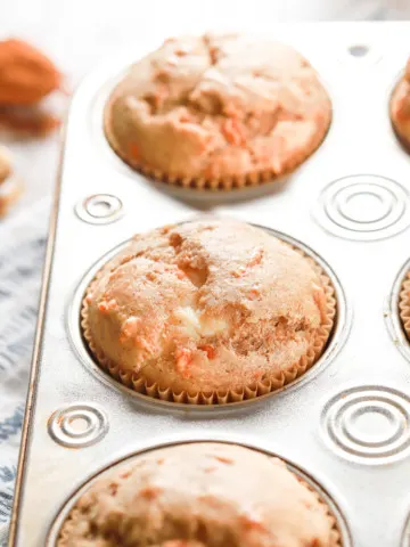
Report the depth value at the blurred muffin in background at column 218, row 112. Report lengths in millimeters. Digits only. 422
